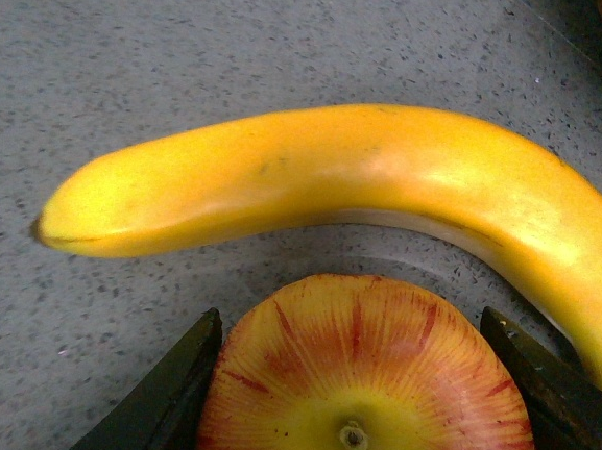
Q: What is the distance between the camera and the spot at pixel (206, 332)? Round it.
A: 8 centimeters.
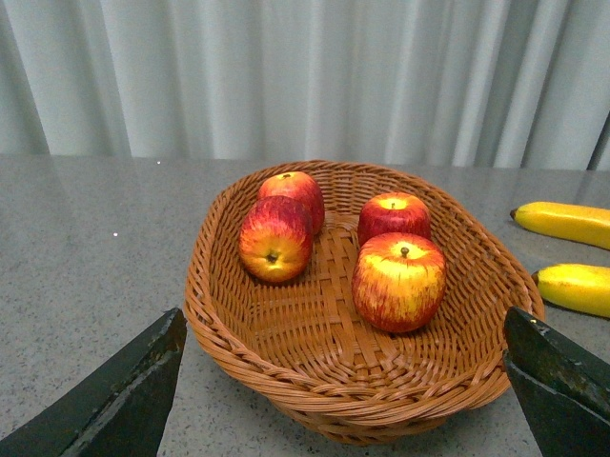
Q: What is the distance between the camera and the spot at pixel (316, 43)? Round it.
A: 57 centimeters.
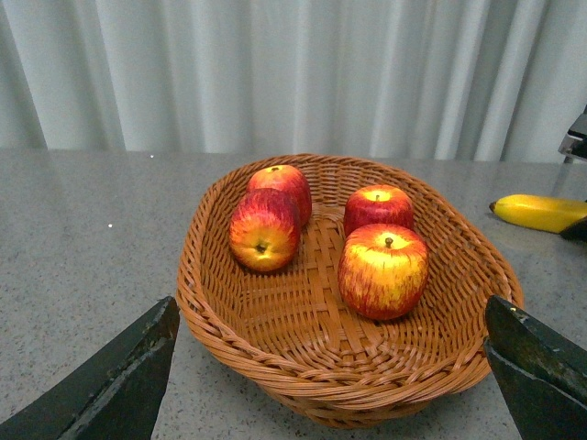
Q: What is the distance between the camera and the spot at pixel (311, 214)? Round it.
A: 44 centimeters.
